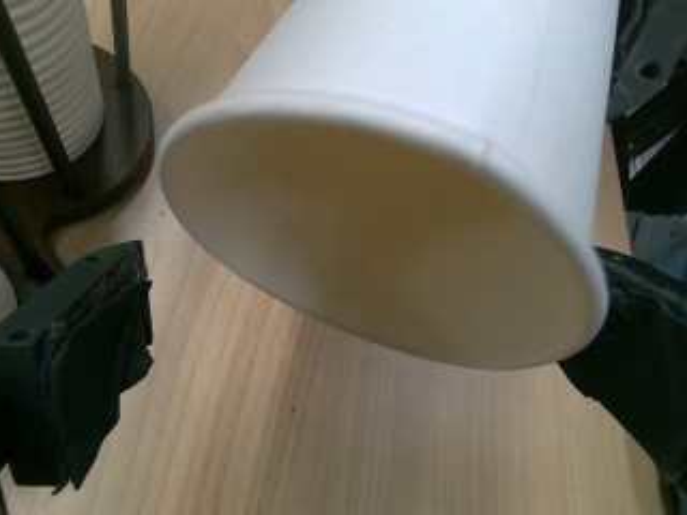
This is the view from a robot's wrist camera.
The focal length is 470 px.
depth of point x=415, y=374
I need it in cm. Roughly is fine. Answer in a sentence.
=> The camera sees point x=415, y=374 at a depth of 21 cm.
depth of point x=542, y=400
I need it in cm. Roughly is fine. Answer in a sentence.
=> The camera is separated from point x=542, y=400 by 23 cm.
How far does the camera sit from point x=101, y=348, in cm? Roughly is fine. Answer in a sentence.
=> Point x=101, y=348 lies at roughly 7 cm from the camera.
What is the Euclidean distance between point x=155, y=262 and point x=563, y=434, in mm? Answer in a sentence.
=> The vector from point x=155, y=262 to point x=563, y=434 has a length of 201 mm.
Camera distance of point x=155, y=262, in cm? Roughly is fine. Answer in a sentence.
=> Along the camera's viewing axis, point x=155, y=262 is 20 cm out.
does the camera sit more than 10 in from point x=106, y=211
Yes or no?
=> no
